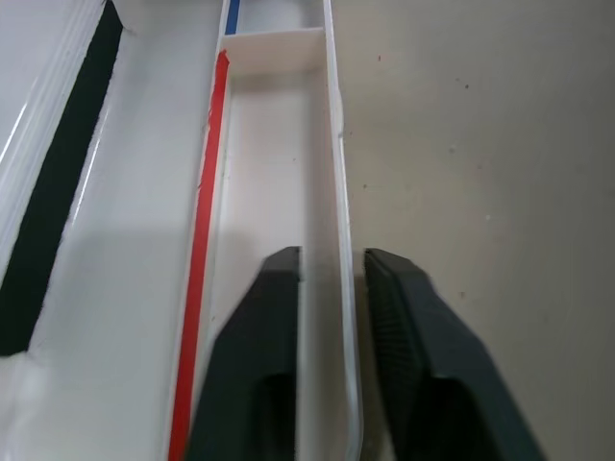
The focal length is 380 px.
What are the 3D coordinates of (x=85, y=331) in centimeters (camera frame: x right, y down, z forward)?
(-5.8, 2.6, 9.8)

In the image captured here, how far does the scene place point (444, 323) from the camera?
6.9 cm

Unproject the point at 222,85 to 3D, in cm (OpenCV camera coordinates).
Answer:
(-2.8, -4.9, 12.7)

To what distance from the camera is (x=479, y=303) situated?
0.093m

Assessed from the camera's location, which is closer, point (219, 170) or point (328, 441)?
point (328, 441)

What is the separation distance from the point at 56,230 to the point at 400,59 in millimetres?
124

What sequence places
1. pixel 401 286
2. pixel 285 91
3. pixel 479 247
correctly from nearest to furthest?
1. pixel 401 286
2. pixel 479 247
3. pixel 285 91

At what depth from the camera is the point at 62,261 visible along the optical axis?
10.7cm

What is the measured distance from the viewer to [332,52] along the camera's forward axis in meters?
0.120

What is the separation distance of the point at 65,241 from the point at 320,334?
7.9 cm

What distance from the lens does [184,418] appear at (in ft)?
0.284

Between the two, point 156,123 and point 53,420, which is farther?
point 156,123

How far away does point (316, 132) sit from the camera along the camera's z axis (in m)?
0.121

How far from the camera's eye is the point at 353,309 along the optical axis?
8.9cm

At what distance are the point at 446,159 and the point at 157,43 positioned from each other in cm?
11.5

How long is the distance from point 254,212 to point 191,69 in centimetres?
6.5

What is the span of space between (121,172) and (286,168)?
52 mm

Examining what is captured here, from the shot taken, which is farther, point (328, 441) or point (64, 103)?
point (64, 103)

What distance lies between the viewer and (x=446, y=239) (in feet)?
0.335

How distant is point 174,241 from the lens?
0.108m

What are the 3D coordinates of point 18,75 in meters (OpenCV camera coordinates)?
(-0.088, -0.048, 0.115)

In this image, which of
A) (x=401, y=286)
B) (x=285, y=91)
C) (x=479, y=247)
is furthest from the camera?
(x=285, y=91)
